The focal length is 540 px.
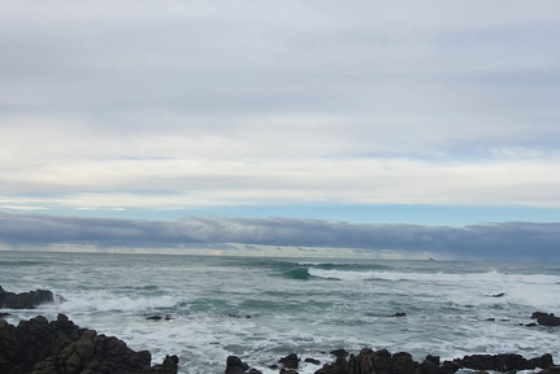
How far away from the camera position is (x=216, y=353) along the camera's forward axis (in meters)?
23.0

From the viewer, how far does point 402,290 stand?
185 feet

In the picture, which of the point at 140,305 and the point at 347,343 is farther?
the point at 140,305

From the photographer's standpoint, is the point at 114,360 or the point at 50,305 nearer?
the point at 114,360

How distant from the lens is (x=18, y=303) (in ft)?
121

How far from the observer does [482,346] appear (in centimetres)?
2564

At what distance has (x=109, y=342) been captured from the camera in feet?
64.5

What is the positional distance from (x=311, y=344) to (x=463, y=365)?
736 cm

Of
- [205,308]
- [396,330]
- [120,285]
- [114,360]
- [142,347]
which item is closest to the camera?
[114,360]

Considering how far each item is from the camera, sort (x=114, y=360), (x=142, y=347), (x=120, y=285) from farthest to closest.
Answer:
(x=120, y=285) > (x=142, y=347) > (x=114, y=360)

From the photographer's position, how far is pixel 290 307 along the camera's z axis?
39.8 metres

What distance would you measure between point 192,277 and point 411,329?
142 feet

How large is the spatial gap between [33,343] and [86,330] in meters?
1.89

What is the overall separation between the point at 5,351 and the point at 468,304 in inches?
1413

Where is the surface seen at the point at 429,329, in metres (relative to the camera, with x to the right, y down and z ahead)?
(8.56, 8.24, 30.46)

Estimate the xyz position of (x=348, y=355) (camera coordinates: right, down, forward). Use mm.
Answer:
(2818, 6951, 21719)

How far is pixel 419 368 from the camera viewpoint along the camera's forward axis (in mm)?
18222

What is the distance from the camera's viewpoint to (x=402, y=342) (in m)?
26.1

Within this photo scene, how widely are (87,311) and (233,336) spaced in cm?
1481

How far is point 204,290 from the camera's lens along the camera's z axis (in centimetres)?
5114

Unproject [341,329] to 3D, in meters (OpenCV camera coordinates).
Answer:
(3.47, 8.18, 30.26)

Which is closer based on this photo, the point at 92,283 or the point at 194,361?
the point at 194,361

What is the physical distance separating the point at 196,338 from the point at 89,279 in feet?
120
